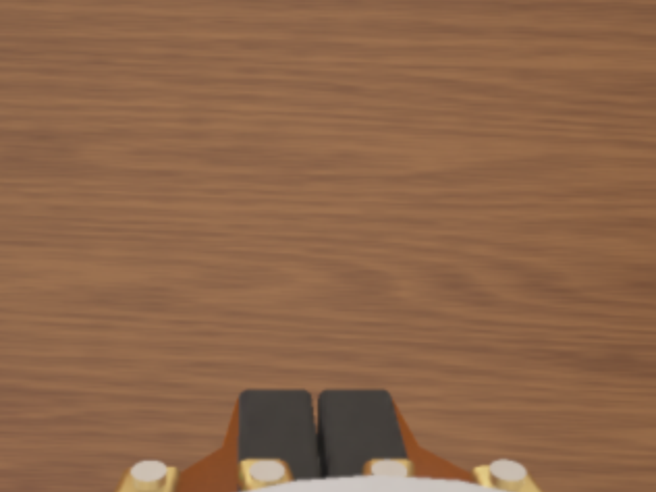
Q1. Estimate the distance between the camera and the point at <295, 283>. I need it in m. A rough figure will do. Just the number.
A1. 0.27

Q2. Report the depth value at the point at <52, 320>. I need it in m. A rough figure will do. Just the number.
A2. 0.26

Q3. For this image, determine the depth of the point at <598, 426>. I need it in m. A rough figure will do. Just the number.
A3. 0.26

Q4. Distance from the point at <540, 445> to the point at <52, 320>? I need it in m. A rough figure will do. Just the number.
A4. 0.14

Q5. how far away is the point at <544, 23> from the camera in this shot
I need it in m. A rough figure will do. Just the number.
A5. 0.31

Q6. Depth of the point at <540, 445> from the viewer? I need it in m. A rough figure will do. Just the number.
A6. 0.26

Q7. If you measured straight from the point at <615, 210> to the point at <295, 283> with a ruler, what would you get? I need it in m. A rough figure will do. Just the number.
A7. 0.10

